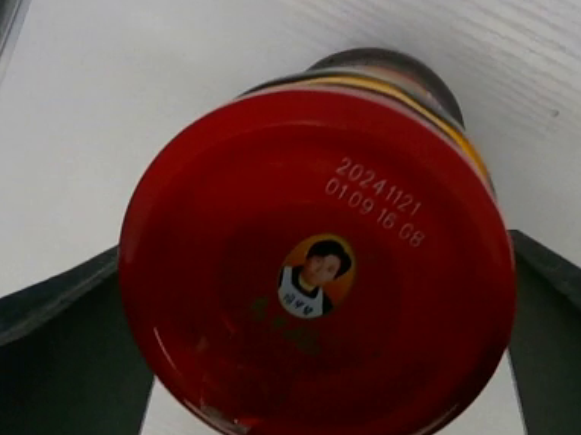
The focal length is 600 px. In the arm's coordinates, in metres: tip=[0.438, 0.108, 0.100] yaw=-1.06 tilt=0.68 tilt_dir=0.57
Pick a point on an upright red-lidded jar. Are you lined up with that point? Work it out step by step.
Upright red-lidded jar: at (321, 256)
Spot straight below the gripper: (336, 239)
Offset right in the picture ≈ 0.002 m
Offset up in the picture ≈ 0.012 m, ignoring height (the point only appears below the landing spot because of the viewpoint)
Picture right, in the arm's axes = (cos(yaw), sin(yaw)) = (cos(-1.06), sin(-1.06)) = (0.489, -0.872)
Picture up, in the arm's axes = (-sin(yaw), cos(yaw)) = (0.872, 0.489)
Move = offset right · picture right + offset up · picture up = 0.002 · (0.489, -0.872) + 0.012 · (0.872, 0.489) = (0.011, 0.004) m
Goal = tip + move = (0.438, 0.108) + (0.011, 0.004) = (0.449, 0.112) m
Distance to move = √(0.011² + 0.004²) = 0.012 m
Lined up (within 0.02 m)? 0.012 < 0.02, so yes
